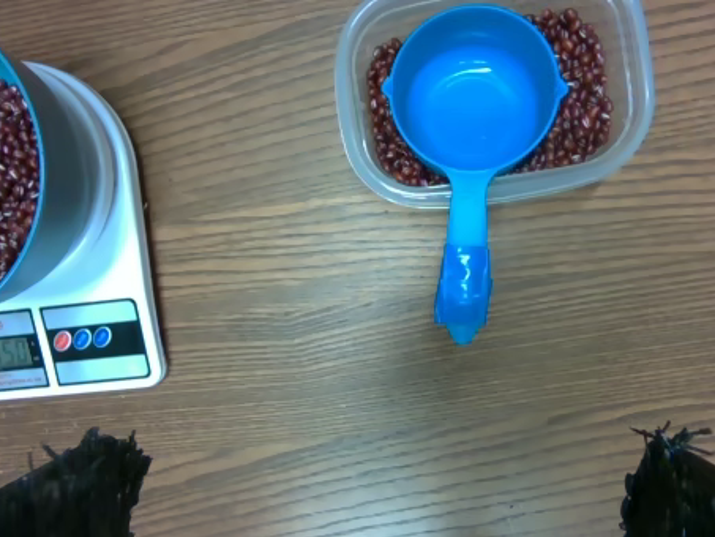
To aim the arm at the small blue scoop at column 475, row 89, jog it 4.8 cm right and 5.0 cm up.
Measured sideways from the fingers, the position of the bowl at column 625, row 37 is 12.0 cm right.
The axial distance from the jaws to the small blue scoop at column 475, row 89 is 24.8 cm.
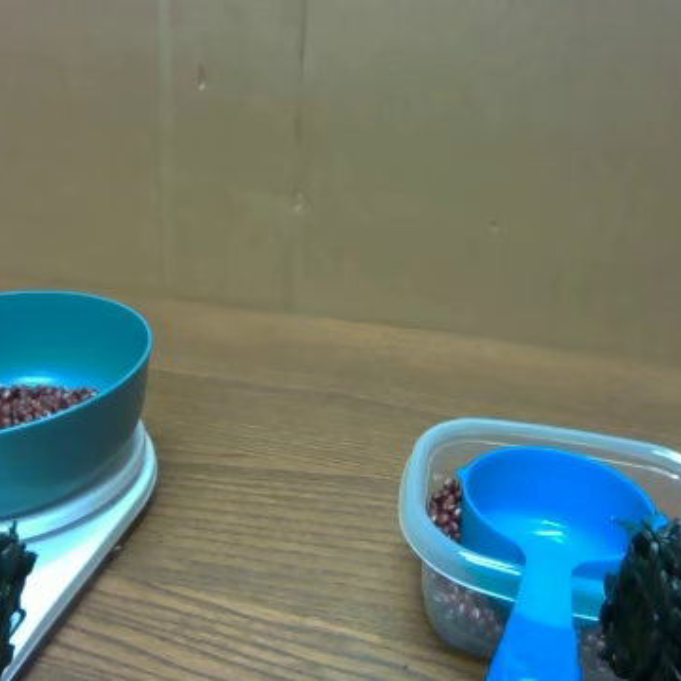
Measured sideways from the fingers, the position of the blue scoop at column 549, row 500 is 11.9 cm right.
The axial distance from the jaws to the blue scoop at column 549, row 500 is 18.9 cm.
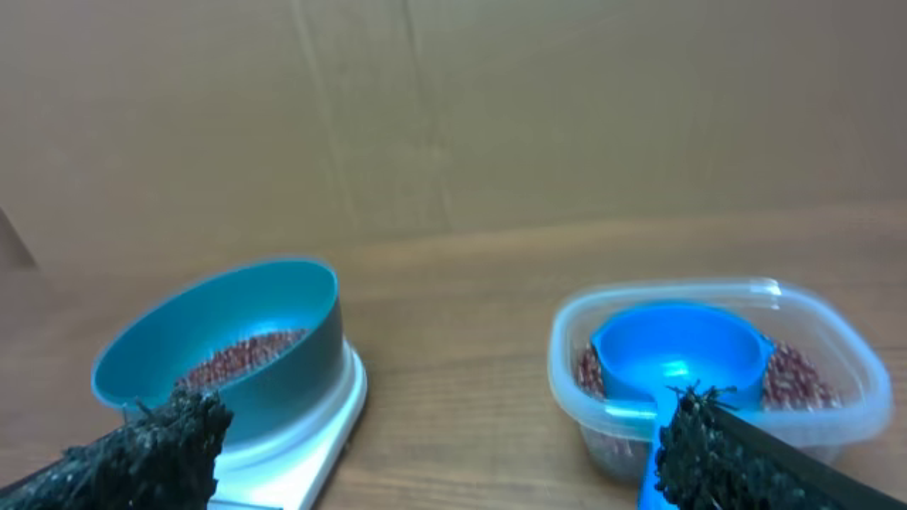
Measured sideways from the fingers, the position of the bowl at column 269, row 296 is 16.0 cm left.
The axial distance from the jaws to the bowl at column 269, row 296 is 27.8 cm.
